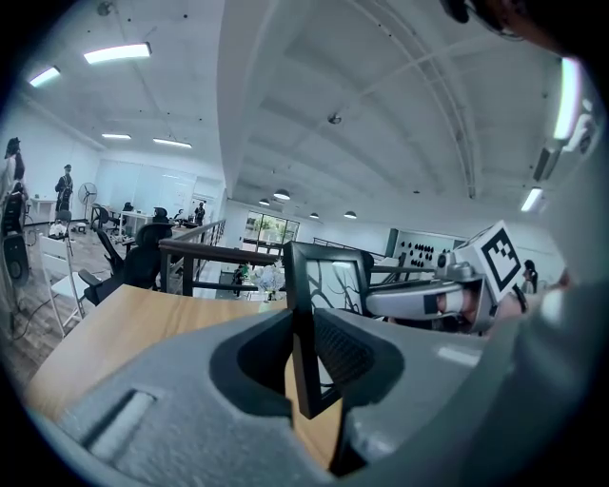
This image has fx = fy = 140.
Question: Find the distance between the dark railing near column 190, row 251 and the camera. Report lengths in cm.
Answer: The camera is 68.4 cm from the dark railing near column 190, row 251.

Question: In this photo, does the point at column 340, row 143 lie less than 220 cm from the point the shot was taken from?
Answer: no

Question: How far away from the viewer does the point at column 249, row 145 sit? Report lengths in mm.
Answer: Looks like 3785 mm.

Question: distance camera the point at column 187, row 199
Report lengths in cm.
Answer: 385.5 cm or so.

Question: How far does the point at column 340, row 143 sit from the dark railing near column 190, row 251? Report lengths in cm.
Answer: About 396.6 cm apart.

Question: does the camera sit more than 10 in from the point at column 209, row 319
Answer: yes

